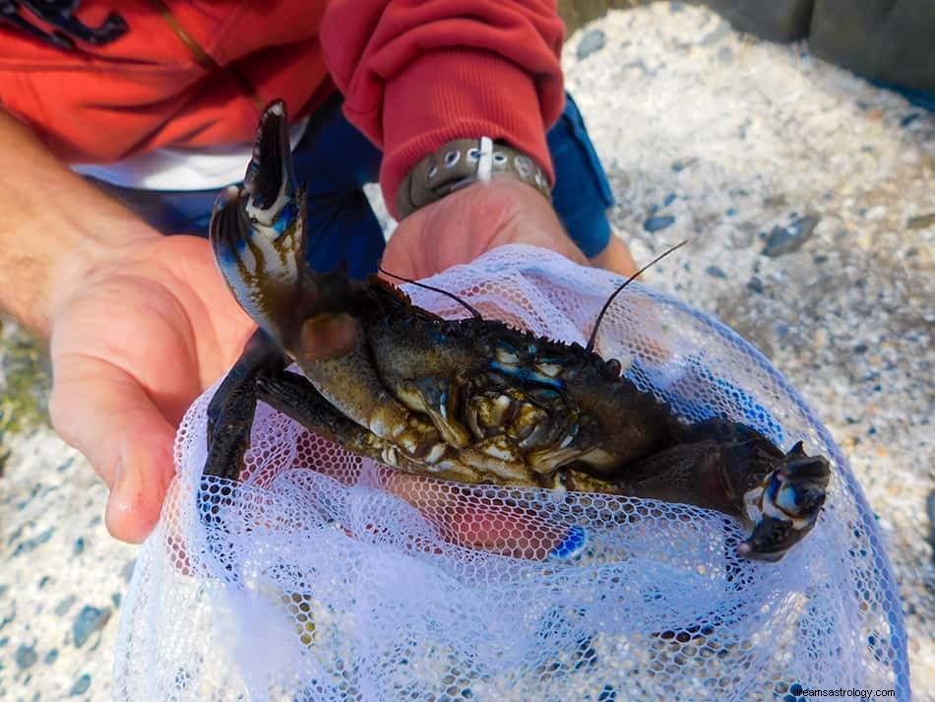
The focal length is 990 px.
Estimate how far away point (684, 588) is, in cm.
32.5
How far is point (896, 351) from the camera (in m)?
0.501
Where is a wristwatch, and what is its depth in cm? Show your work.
Position in the image: (465, 172)
Edges: (400, 184), (531, 159)
Apparent size = sqrt((531 - 400)^2 + (184 - 159)^2) = 133 px
Actual size: about 6.2 cm
Distance from the camera = focal length * actual size / apparent size = 990 * 6.2 / 133 = 46.2 cm
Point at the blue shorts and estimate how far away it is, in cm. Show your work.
Position in the image: (357, 166)
Edges: (93, 182), (605, 182)
Apparent size = 605 - 93 = 512 px
Actual size: about 29.4 cm
Distance from the camera = focal length * actual size / apparent size = 990 * 29.4 / 512 = 56.8 cm
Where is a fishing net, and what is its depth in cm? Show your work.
Position in the image: (510, 553)
Edges: (132, 583), (876, 530)
Apparent size = sqrt((876 - 132)^2 + (583 - 530)^2) = 746 px
Actual size: about 24.9 cm
Distance from the camera = focal length * actual size / apparent size = 990 * 24.9 / 746 = 33.0 cm
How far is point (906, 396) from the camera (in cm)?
48.3
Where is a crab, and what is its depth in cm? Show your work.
Position in the image: (465, 387)
Edges: (218, 264), (814, 525)
Apparent size = sqrt((814 - 218)^2 + (525 - 264)^2) = 651 px
Actual size: about 22.2 cm
Distance from the camera = focal length * actual size / apparent size = 990 * 22.2 / 651 = 33.8 cm
